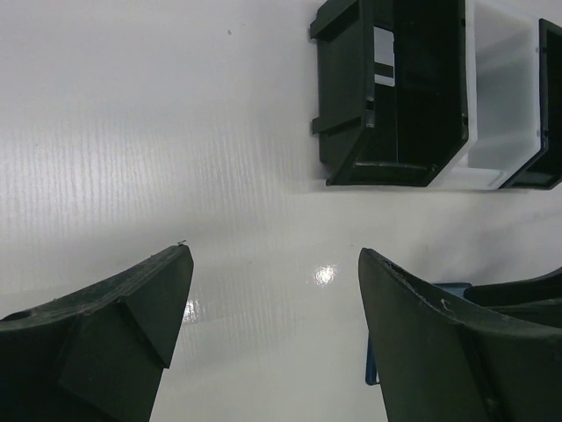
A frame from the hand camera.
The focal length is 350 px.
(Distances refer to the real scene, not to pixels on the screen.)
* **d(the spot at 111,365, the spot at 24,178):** 7.9 inches
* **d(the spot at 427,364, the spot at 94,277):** 9.3 inches
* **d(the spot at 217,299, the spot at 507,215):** 16.3 inches
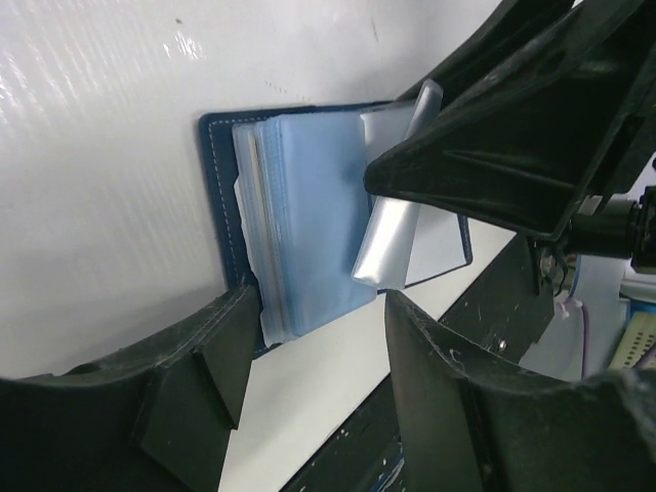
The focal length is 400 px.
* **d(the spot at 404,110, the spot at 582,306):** 17.8 inches
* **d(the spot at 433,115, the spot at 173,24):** 4.5 inches
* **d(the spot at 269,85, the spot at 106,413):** 5.9 inches
